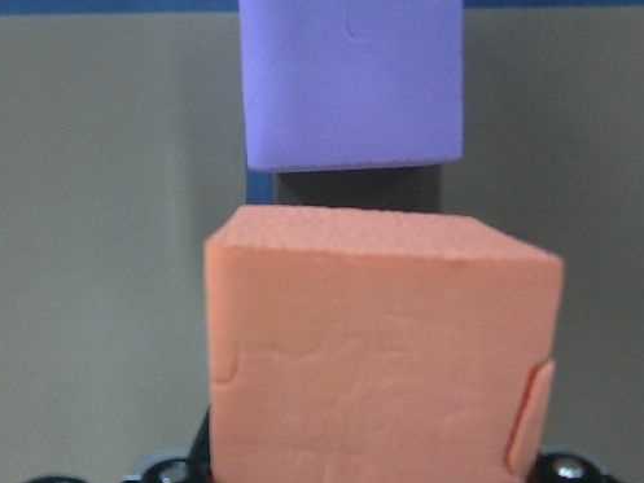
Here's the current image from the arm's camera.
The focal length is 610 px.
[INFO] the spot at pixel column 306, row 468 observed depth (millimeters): 103
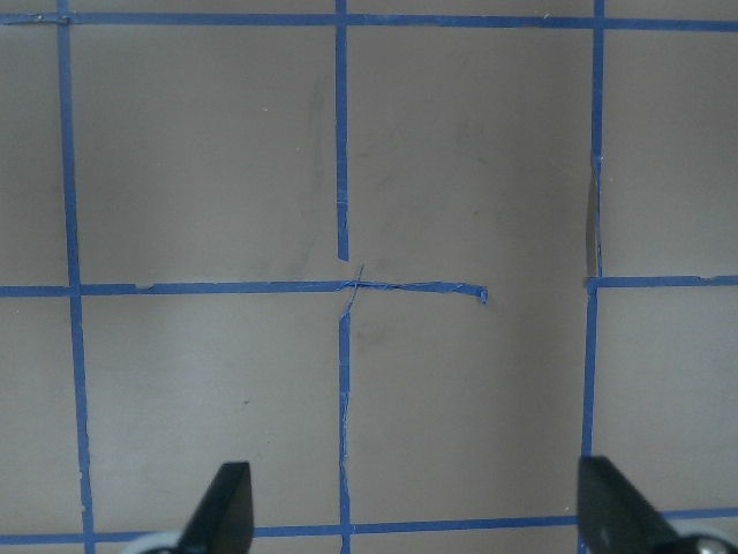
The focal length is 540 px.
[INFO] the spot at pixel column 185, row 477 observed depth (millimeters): 514
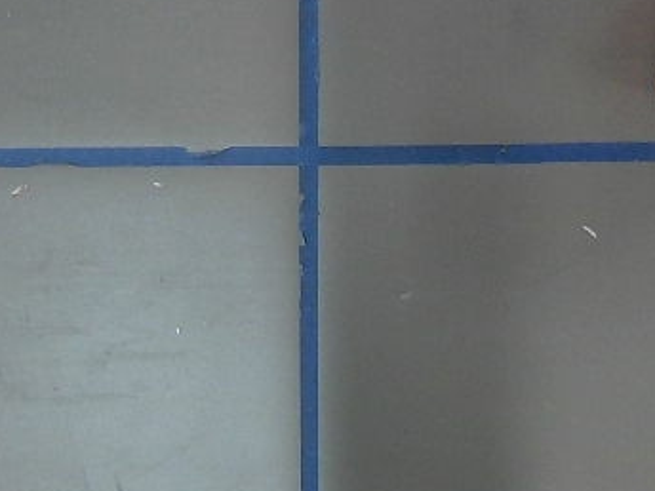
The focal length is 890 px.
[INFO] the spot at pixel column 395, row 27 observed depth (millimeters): 465
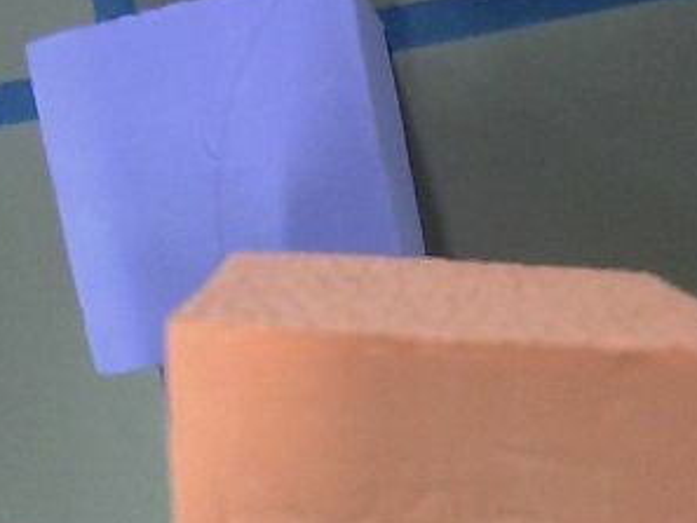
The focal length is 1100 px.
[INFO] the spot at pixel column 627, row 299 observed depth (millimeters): 125
